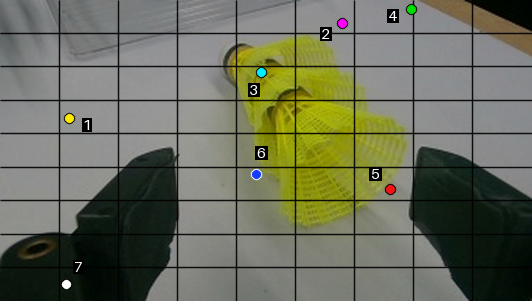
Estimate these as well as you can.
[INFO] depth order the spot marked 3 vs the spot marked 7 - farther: The spot marked 3.
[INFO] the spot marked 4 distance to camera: 335 mm.
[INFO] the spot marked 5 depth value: 191 mm.
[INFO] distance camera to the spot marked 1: 209 mm.
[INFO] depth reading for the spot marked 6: 191 mm.
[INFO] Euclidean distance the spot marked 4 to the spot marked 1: 318 mm.
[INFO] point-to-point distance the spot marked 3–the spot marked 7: 154 mm.
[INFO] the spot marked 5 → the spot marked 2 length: 180 mm.
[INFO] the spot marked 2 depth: 307 mm.
